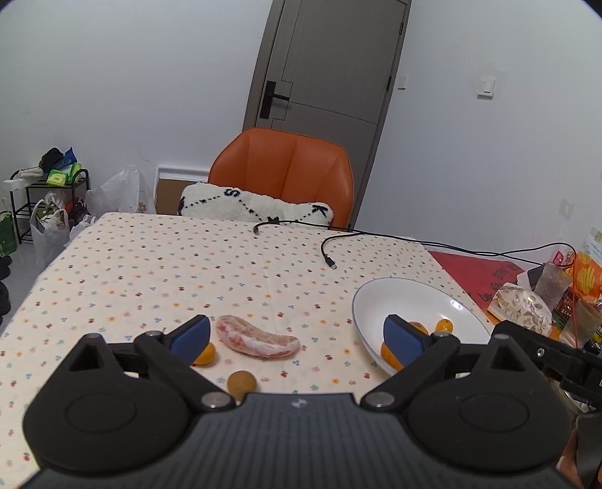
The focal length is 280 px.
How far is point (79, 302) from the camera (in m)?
0.253
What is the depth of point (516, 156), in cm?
75.2
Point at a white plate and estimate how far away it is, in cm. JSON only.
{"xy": [398, 296], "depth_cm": 37.6}
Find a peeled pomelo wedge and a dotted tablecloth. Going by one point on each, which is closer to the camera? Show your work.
Peeled pomelo wedge: at (256, 341), depth ≈ 25.7 cm
Dotted tablecloth: at (187, 263), depth ≈ 38.0 cm
Depths: 25.7 < 38.0
Closer to the camera: peeled pomelo wedge
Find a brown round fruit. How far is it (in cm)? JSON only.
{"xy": [241, 383], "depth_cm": 21.2}
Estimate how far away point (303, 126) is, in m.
1.587
